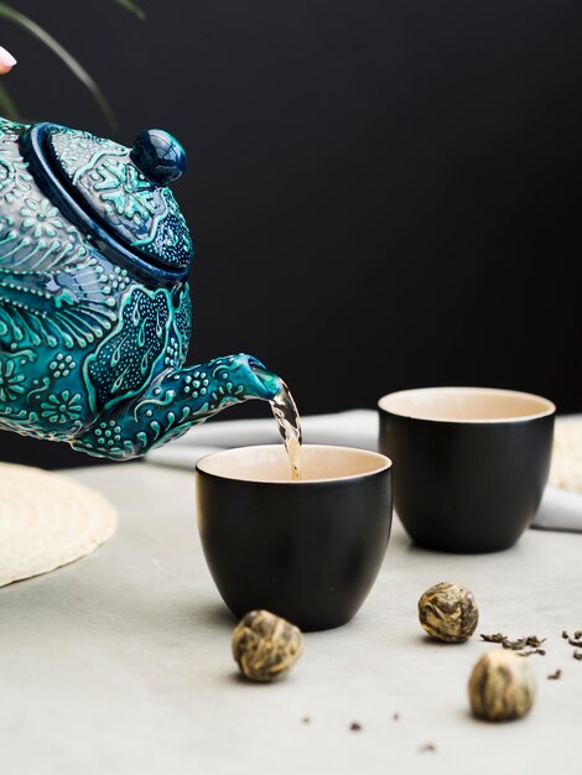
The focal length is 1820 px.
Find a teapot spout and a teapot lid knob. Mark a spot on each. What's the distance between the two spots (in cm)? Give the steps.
Teapot spout: at (178, 405), depth ≈ 72.8 cm
Teapot lid knob: at (159, 156), depth ≈ 72.3 cm
Gap across the image ≈ 9.9 cm
Depth gap = 72.8 - 72.3 = 0.5 cm
Total distance = sqrt(gap across the image^2 + depth gap^2) = sqrt(9.9^2 + 0.5^2) = 9.9 cm
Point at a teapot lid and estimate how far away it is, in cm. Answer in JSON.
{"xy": [118, 193], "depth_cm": 71.4}
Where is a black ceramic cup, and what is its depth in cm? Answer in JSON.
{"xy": [295, 529], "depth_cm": 69.8}
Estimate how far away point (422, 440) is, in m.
0.820
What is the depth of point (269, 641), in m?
0.654
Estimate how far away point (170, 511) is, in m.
0.911
